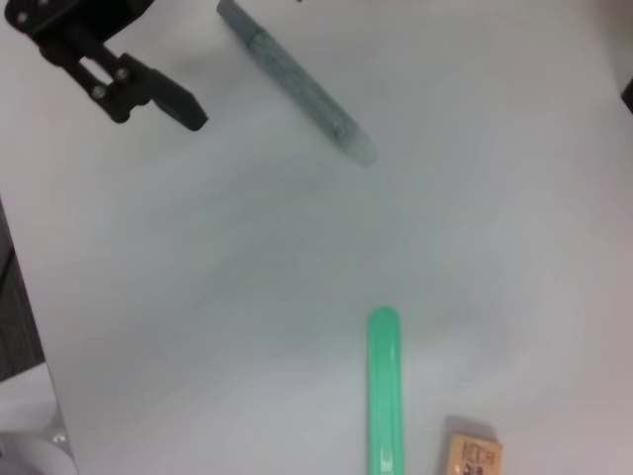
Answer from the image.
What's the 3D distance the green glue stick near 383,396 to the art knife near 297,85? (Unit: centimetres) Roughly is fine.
17cm
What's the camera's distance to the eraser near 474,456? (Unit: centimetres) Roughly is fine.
26cm
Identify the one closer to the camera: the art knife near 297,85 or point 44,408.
the art knife near 297,85
